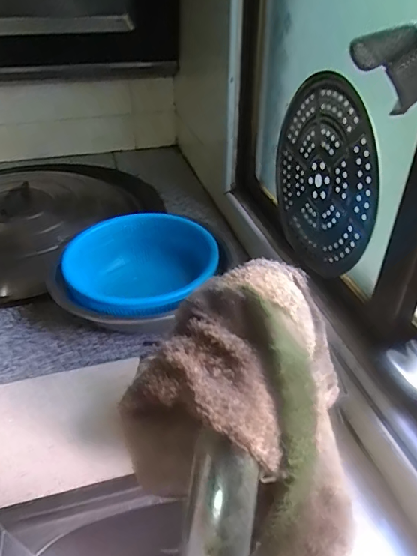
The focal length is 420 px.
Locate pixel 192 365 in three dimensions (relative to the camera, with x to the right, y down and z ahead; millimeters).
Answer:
(-6, 30, 144)

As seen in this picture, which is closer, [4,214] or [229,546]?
[229,546]

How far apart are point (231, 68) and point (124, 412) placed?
787mm

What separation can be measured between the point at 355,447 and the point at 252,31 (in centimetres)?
70.1

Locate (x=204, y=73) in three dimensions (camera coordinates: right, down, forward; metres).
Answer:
(-0.013, -0.630, 1.283)

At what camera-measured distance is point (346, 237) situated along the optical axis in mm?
565

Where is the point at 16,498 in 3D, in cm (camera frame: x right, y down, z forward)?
(-21.4, 24.5, 46.4)

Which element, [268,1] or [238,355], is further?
[268,1]

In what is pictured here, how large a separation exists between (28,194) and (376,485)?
0.962 meters

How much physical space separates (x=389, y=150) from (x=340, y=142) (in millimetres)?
110

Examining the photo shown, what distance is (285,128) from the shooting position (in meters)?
0.695

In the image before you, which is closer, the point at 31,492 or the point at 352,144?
the point at 31,492

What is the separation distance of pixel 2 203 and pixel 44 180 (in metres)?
0.166

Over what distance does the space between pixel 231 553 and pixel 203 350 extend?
0.212 feet

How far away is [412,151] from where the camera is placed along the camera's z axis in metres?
0.422

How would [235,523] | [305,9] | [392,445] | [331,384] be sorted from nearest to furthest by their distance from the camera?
[235,523]
[331,384]
[392,445]
[305,9]

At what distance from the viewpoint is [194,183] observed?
4.032 feet

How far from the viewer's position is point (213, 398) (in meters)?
0.137

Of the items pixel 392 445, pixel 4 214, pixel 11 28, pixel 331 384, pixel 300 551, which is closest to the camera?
pixel 300 551

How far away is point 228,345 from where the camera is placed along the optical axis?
142 millimetres

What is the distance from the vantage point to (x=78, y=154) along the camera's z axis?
1452mm

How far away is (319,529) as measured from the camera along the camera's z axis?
177mm

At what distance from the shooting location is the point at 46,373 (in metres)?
0.619
